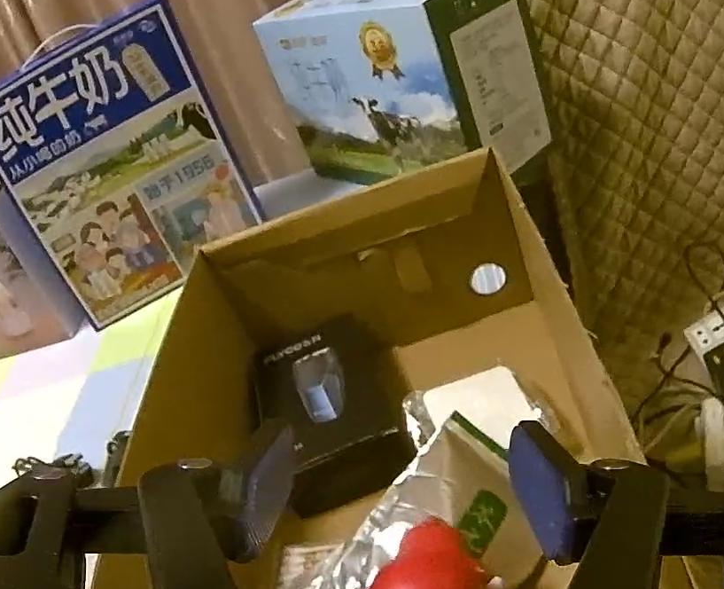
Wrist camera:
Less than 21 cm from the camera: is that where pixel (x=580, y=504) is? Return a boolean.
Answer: true
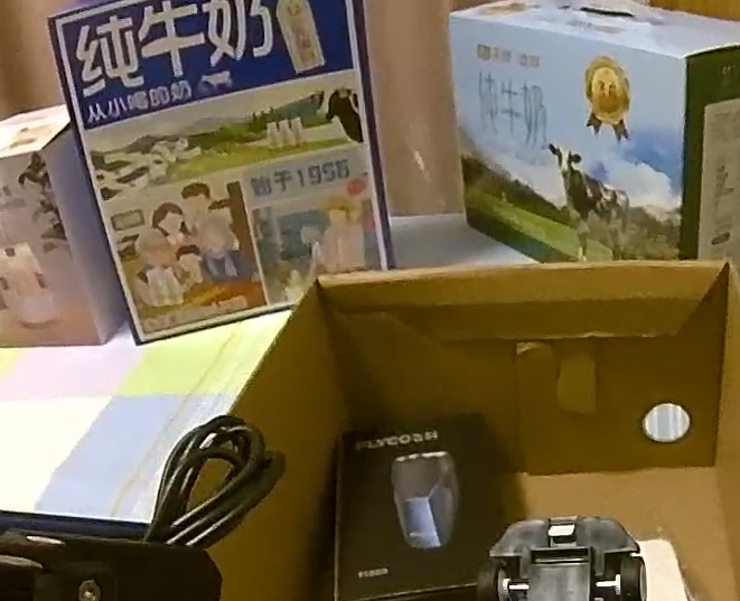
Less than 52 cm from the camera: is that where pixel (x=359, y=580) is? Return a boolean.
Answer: true
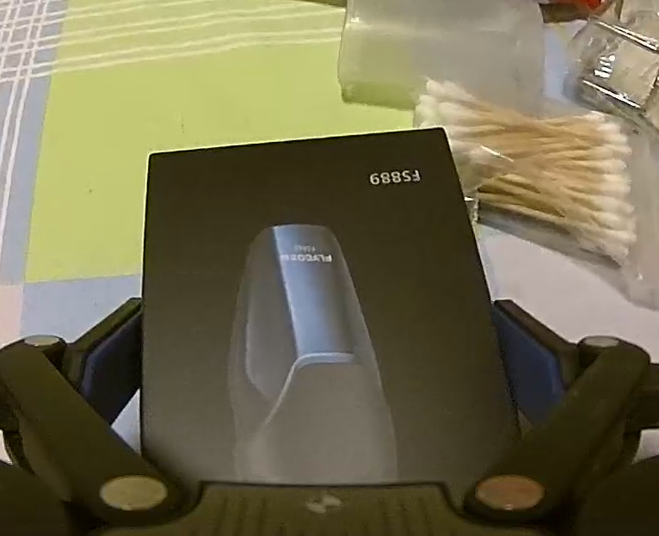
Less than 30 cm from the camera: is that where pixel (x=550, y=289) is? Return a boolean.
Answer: true
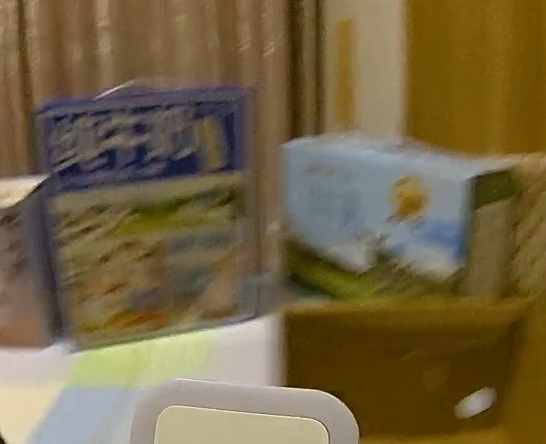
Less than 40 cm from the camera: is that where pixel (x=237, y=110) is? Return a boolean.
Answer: false
